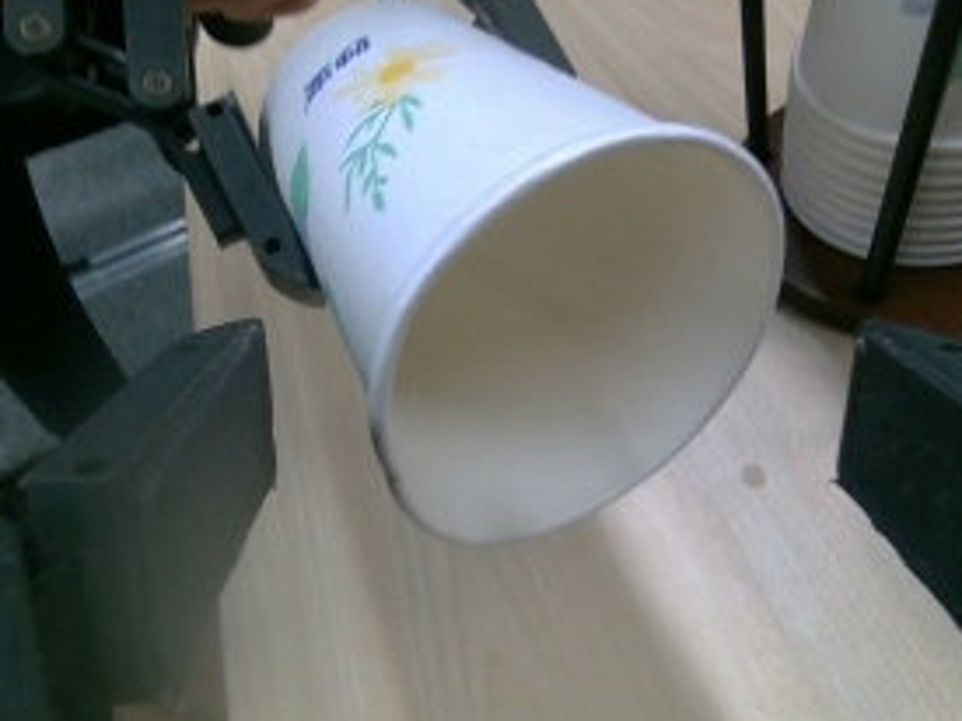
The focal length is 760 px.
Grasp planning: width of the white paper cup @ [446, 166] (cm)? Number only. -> 5.5
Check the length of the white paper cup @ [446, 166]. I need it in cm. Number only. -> 8.1
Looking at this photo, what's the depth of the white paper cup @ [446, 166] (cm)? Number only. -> 9.0
